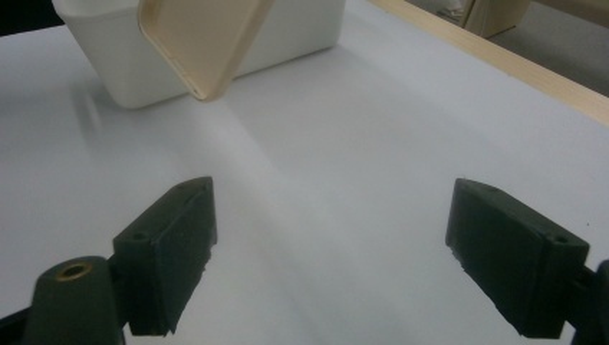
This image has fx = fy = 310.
(1) Camera distance of the spot at pixel x=227, y=327, in millimeters? Number only.
Solution: 183
(2) The spot at pixel x=514, y=305 vs the spot at pixel x=425, y=102: is the first one farther from the camera? Reply YES or NO.
Solution: NO
(3) What depth would a depth sensor at the camera report for the spot at pixel x=249, y=260, in millimeters? Number only.
Solution: 209
(4) What is the distance between the camera and the spot at pixel x=208, y=265, in millimeters? Number only.
Solution: 207
(5) How much depth separates the spot at pixel x=186, y=209 from the spot at pixel x=303, y=204, in millimeters? Number only.
Solution: 160
